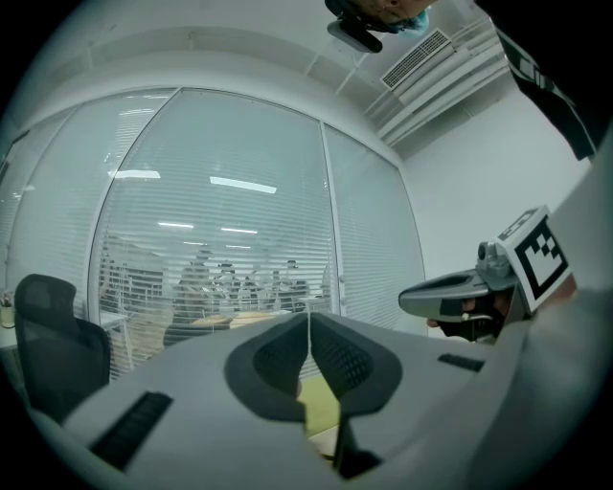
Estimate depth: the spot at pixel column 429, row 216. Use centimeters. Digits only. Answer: 123
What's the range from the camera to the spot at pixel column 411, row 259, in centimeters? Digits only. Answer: 105
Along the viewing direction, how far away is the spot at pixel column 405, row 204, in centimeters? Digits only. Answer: 123
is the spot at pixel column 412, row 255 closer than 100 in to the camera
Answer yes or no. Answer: Yes.
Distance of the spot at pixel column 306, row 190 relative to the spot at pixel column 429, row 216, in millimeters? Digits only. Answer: 1363
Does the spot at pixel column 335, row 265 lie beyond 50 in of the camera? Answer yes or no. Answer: No.
